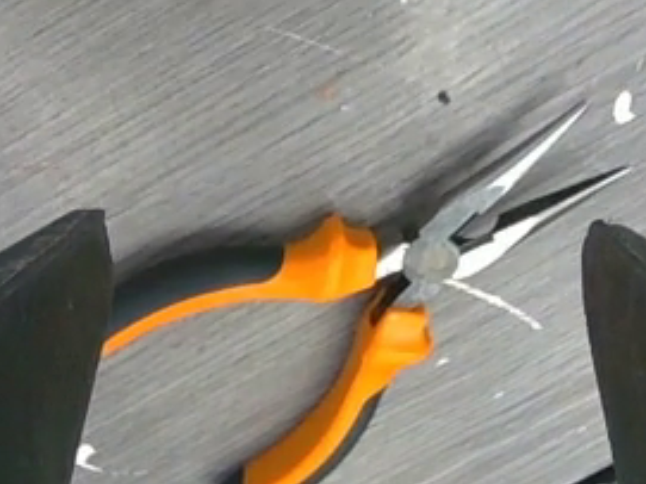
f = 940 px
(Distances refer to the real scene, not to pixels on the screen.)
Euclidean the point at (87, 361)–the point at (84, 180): 118mm.
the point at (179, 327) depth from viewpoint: 274mm.
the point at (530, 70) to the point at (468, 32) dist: 21mm.
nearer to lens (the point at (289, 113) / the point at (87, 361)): The point at (87, 361).
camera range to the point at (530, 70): 247mm.
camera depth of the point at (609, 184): 265mm.
